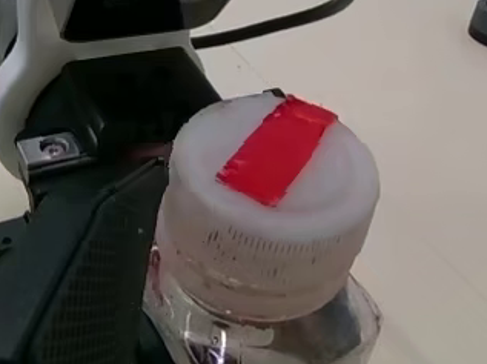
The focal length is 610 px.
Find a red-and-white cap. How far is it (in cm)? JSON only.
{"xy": [271, 171], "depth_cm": 12.1}
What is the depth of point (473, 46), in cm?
61.6
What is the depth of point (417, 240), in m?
0.36
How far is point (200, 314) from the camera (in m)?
0.12
